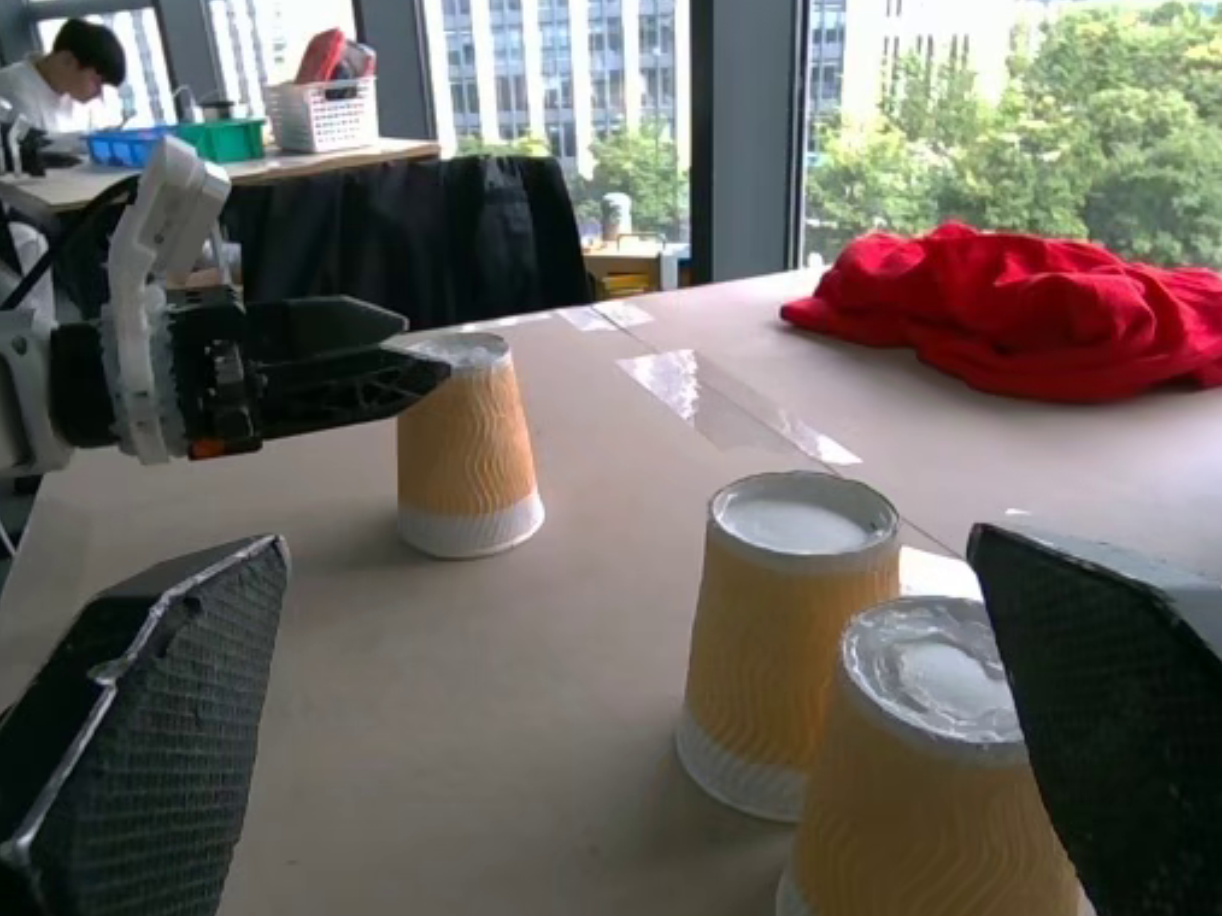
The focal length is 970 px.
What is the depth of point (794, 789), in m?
0.275
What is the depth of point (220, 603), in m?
0.084
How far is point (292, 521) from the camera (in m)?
0.471
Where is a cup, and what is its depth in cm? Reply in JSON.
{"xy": [801, 553], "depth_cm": 25.6}
